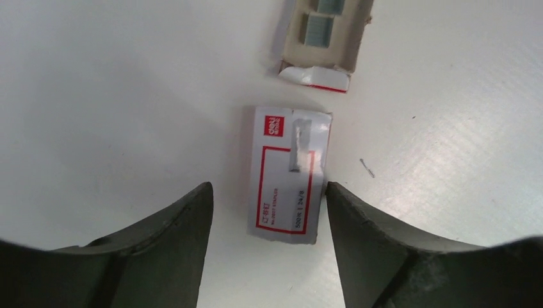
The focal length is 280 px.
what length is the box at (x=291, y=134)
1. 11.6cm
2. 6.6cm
2.
